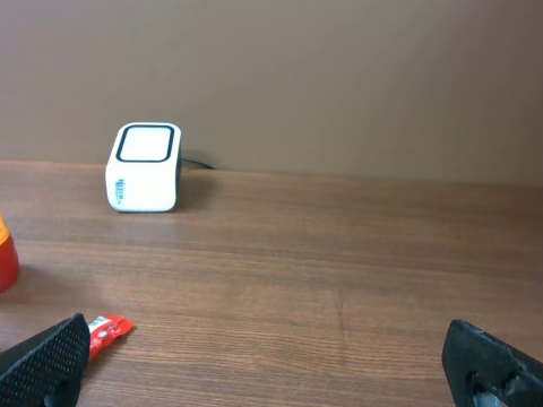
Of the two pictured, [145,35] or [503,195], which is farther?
[503,195]

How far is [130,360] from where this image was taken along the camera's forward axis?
289 millimetres

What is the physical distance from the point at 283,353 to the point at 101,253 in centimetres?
23.5

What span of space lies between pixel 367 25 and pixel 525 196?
375 millimetres

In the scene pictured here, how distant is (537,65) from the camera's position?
0.55 metres

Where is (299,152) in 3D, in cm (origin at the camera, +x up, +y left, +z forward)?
(8.6, -4.6, 61.7)

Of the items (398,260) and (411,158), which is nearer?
(398,260)

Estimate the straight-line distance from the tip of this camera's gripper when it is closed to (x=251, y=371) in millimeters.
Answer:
214

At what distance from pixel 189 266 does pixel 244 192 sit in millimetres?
189

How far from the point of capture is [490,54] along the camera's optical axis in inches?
21.23

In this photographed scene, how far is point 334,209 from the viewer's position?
52.4cm

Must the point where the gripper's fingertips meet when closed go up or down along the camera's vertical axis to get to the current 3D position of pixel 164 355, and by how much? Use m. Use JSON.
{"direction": "down", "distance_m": 0.088}

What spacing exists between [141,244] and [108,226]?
6.5 cm

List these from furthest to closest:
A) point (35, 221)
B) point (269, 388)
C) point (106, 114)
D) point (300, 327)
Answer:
point (106, 114), point (35, 221), point (300, 327), point (269, 388)

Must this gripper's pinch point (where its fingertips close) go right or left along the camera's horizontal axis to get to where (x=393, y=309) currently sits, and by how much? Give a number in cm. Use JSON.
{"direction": "right", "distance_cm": 11.8}

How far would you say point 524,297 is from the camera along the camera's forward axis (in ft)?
1.24

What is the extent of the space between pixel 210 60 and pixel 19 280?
1.263ft

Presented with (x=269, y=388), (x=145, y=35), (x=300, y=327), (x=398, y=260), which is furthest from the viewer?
(x=145, y=35)

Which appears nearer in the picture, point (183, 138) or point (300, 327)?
point (300, 327)

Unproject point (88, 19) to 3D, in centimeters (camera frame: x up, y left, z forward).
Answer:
(26.9, 26.7, 52.7)

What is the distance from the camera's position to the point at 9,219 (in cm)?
45.7

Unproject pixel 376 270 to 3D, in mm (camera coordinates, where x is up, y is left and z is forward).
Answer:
(-74, -115, 405)

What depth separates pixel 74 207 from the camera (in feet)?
1.62

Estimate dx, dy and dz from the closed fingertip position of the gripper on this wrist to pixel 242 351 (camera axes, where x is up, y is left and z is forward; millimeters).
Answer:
(-87, 22, 207)

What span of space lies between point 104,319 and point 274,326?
147mm

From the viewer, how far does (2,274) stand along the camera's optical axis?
338 millimetres

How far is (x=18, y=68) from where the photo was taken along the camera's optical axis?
561 mm
